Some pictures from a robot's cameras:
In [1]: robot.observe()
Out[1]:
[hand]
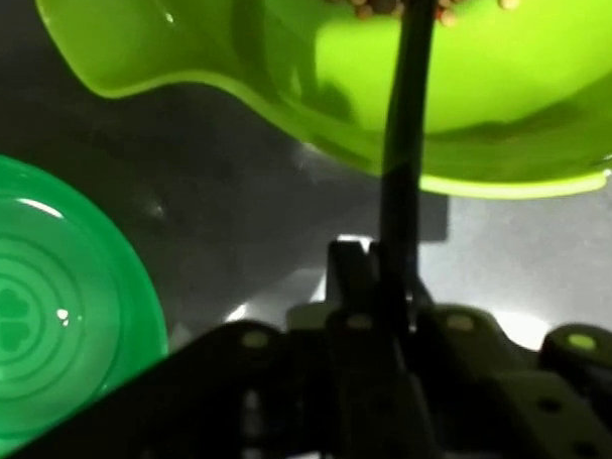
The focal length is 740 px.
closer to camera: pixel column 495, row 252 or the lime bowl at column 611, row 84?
the lime bowl at column 611, row 84
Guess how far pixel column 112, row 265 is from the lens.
about 0.236 m
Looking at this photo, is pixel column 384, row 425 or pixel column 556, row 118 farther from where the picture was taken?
pixel column 556, row 118
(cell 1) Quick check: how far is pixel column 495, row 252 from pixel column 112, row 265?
about 0.131 m
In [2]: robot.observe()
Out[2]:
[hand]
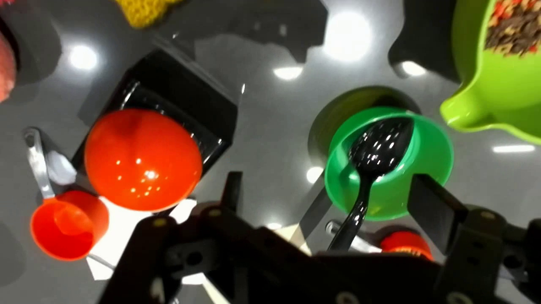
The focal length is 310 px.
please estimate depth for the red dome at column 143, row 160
about 0.216 m
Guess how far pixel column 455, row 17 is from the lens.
about 0.227 m
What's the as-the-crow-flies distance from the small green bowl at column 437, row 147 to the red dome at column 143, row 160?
about 0.258 m
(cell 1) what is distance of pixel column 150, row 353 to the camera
about 0.220 m
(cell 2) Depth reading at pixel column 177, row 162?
about 0.229 m
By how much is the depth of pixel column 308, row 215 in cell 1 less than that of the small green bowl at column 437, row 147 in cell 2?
0.040 m
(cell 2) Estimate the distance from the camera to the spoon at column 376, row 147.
about 0.301 m
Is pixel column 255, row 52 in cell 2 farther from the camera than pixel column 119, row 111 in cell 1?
yep
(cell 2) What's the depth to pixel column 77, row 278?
about 0.449 m
